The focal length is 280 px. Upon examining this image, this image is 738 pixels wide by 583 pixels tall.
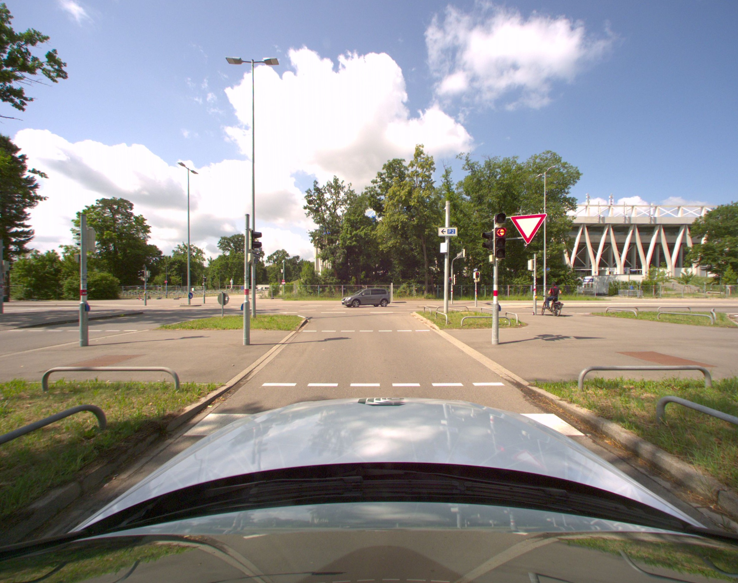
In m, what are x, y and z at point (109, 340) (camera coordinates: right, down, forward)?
(-7.75, 1.43, 8.71)

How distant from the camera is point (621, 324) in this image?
426 inches

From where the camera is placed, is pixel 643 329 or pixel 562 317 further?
pixel 562 317

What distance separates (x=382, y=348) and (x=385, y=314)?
29.5ft

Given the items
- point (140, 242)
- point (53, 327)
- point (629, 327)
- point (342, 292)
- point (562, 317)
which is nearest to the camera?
point (629, 327)

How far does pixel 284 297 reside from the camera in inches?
1690

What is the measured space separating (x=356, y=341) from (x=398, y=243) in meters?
29.7

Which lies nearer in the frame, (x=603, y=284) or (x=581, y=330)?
(x=581, y=330)

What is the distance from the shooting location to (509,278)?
42103mm

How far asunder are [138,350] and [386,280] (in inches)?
1559

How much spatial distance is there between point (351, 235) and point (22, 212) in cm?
4880

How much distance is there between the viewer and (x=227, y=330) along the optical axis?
10524 mm

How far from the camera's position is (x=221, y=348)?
23.7 ft

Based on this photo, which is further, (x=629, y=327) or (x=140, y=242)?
(x=140, y=242)

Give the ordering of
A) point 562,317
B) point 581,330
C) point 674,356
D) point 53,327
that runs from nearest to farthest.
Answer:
point 674,356 < point 581,330 < point 53,327 < point 562,317

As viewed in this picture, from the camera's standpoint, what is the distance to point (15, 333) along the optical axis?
33.5 feet

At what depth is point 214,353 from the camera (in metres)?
6.72

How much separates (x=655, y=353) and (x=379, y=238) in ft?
129

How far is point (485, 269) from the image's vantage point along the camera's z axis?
43.1 meters

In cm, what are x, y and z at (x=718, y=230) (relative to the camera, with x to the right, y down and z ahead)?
(7227, -1245, 5614)

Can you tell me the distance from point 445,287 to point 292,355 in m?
40.3

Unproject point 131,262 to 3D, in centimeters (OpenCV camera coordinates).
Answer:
(-5277, -651, 6468)

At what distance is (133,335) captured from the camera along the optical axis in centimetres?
941
